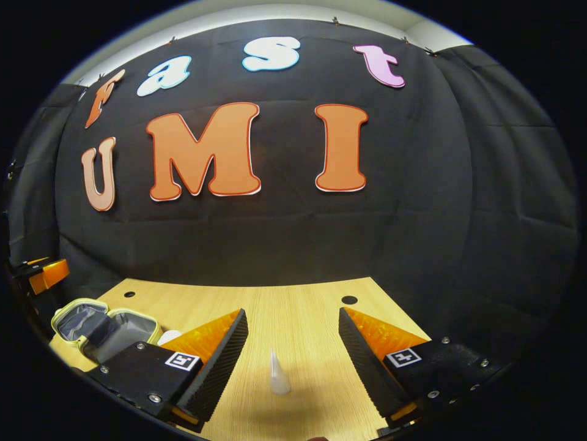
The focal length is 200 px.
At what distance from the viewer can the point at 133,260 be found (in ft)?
1.841

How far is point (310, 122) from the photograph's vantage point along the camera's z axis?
510 mm

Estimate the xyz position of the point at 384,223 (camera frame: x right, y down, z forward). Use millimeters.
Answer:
(317, 12, 625)

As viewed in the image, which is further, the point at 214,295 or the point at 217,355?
the point at 214,295

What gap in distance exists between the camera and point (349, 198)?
1.921 ft

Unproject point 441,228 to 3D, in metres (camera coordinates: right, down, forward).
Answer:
(0.523, 0.028, 0.544)

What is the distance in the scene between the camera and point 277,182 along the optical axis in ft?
1.794

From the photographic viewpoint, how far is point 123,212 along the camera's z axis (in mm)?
504

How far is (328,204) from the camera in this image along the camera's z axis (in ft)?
1.915

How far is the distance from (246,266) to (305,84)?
69.3cm

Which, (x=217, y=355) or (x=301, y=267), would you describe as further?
(x=301, y=267)

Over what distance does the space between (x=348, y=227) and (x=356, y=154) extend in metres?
0.265

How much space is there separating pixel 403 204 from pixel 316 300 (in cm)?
48.2

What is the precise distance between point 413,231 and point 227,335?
0.701 meters

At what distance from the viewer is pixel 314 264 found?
63.5 centimetres

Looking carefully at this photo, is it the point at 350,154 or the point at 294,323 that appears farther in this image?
the point at 350,154

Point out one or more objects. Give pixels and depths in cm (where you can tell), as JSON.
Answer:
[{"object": "small white cone-shaped tube", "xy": [279, 375]}, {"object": "table", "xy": [298, 306], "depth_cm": 53.7}]

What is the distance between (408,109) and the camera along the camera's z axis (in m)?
0.526
